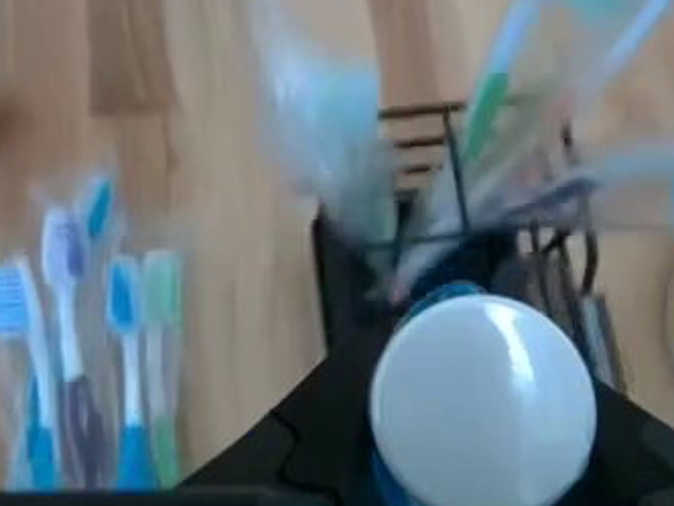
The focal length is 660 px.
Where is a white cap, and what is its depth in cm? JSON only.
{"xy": [484, 387], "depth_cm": 6.5}
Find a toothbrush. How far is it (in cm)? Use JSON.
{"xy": [15, 293], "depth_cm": 24.5}
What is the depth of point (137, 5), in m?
0.312
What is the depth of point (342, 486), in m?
0.061
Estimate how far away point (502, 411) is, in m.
0.065
